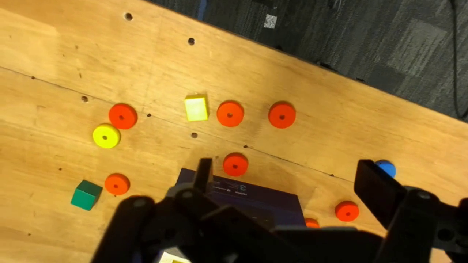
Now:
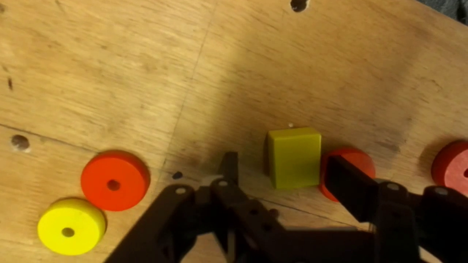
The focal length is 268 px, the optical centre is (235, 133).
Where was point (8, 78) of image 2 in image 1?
[79, 73]
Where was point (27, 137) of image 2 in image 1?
[87, 97]
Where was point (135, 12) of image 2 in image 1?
[125, 47]
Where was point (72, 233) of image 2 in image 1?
[106, 138]
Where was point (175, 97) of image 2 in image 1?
[144, 81]
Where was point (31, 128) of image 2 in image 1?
[88, 93]
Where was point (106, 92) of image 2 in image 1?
[116, 78]
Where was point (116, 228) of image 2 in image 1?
[125, 138]
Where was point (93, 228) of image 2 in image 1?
[115, 136]
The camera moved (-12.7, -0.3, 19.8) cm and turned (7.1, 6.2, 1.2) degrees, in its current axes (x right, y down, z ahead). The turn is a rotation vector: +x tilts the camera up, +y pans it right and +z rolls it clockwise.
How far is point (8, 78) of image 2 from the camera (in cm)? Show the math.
In image 1: (79, 73)
Lens distortion: small
Without the rotation = (79, 73) rotated by (-7.1, -6.2, -1.2) degrees = (40, 108)
Shift in x = 40 - 8 = 32 px
Pixels from centre = 40 - 235 = -195 px
Depth = (focal length * move right - pixels from centre * move ahead) / shift = (268 * (-12.7) - (-195) * 19.8) / 32 = (-3403.6 - (-3861)) / 32 = 457.4 / 32 = 14.3 cm
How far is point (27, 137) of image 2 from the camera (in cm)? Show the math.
In image 1: (87, 97)
Lens distortion: small
Without the rotation = (87, 97) rotated by (-7.1, -6.2, -1.2) degrees = (48, 133)
Shift in x = 48 - 27 = 21 px
Pixels from centre = 48 - 235 = -187 px
Depth = (focal length * move right - pixels from centre * move ahead) / shift = (268 * (-12.7) - (-187) * 19.8) / 21 = (-3403.6 - (-3702.6)) / 21 = 299 / 21 = 14.2 cm
